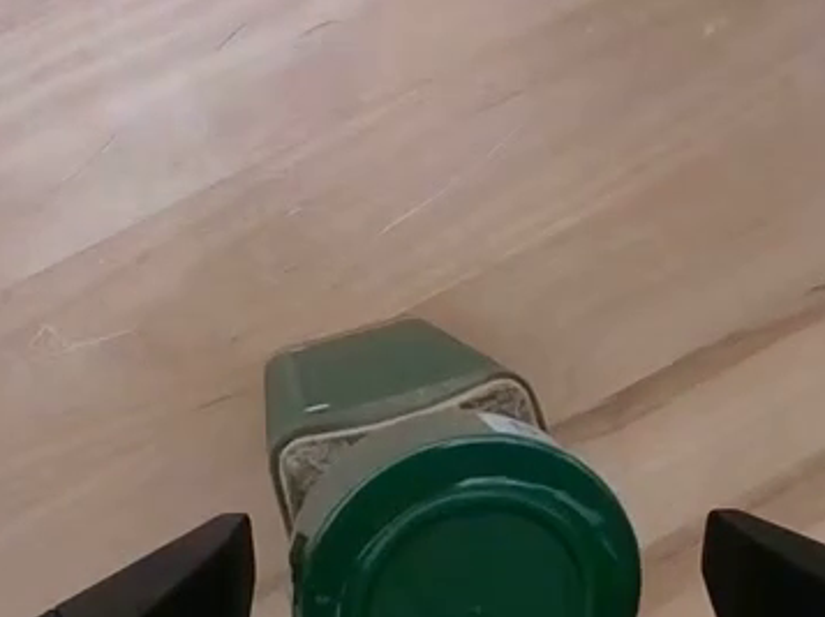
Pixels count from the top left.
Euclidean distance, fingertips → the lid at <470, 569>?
My estimate: 2.1 cm.
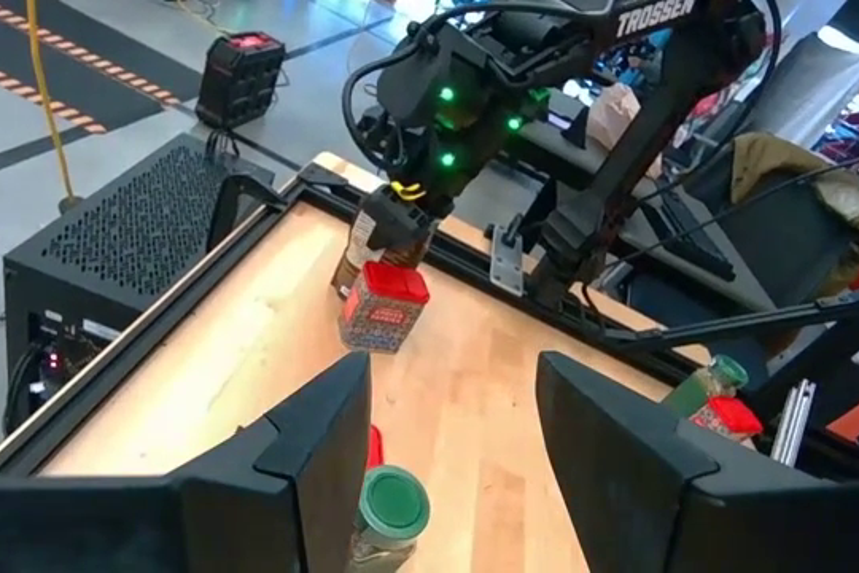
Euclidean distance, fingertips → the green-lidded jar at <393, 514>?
My estimate: 19.9 cm.
